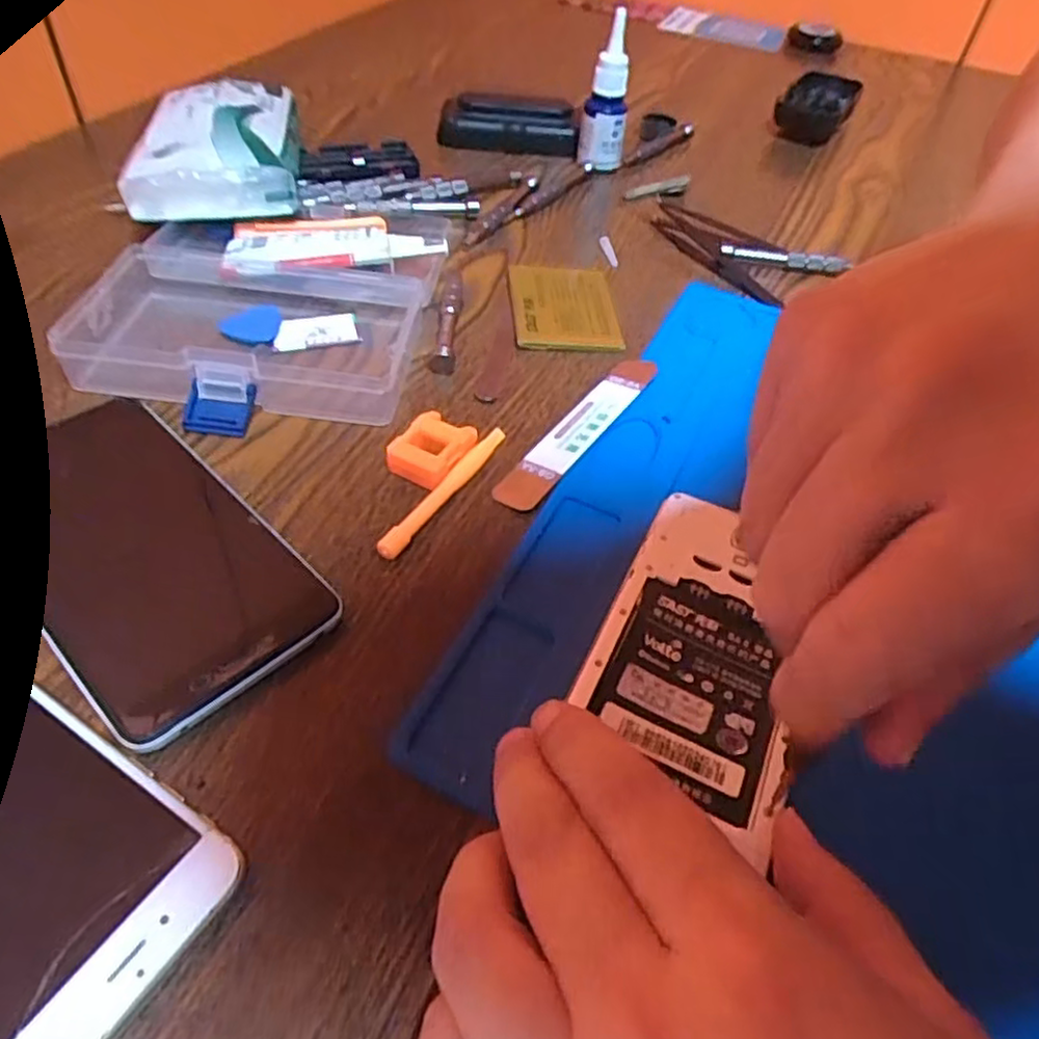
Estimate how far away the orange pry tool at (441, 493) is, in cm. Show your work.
Opposite edges: (380, 556), (504, 433)
True span across the view: about 7.0 cm
Span in the image = sqrt((504 - 380)^2 + (556 - 433)^2) = 175 px
Focal length: about 730 px
Distance from the camera = focal length * true span / span in the image = 730 * 7.0 / 175 = 29.2 cm
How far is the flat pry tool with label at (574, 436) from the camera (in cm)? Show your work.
Opposite edges: (647, 361), (506, 507)
True span across the view: about 9.1 cm
Span in the image = sqrt((647 - 506)^2 + (507 - 361)^2) = 203 px
Distance from the camera = focal length * true span / span in the image = 730 * 9.1 / 203 = 32.7 cm
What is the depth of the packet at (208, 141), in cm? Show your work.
Opposite edges: (120, 173), (298, 173)
True span across the view: about 10.8 cm
Span in the image = 298 - 120 = 178 px
Distance from the camera = focal length * true span / span in the image = 730 * 10.8 / 178 = 44.3 cm
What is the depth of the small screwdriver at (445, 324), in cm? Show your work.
Opposite edges: (457, 274), (439, 374)
True span across the view: about 5.3 cm
Span in the image = sqrt((457 - 439)^2 + (374 - 274)^2) = 102 px
Distance from the camera = focal length * true span / span in the image = 730 * 5.3 / 102 = 37.9 cm
